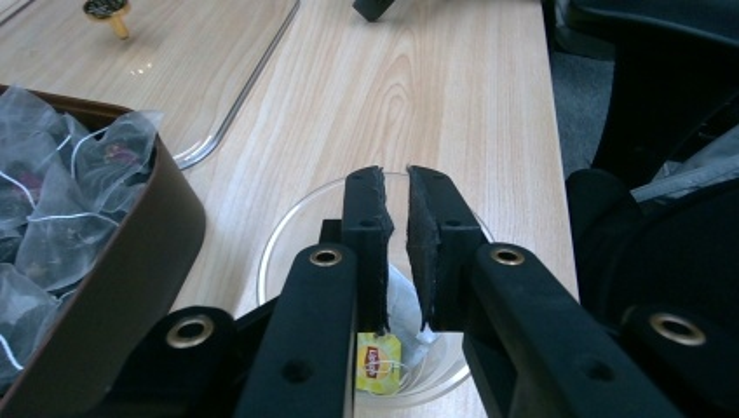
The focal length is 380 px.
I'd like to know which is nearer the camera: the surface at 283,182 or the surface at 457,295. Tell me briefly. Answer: the surface at 457,295
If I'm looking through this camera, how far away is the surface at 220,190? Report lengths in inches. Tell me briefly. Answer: Estimated at 9.4 inches.
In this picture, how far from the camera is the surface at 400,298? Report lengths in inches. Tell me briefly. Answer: Approximately 6.6 inches.
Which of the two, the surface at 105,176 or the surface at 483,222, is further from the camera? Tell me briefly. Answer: I think the surface at 483,222.
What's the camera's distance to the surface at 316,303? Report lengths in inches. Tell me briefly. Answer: About 2.6 inches.
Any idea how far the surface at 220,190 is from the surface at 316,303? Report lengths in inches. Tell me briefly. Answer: That's roughly 7.7 inches.
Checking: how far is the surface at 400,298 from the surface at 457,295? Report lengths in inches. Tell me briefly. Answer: Close to 3.2 inches.
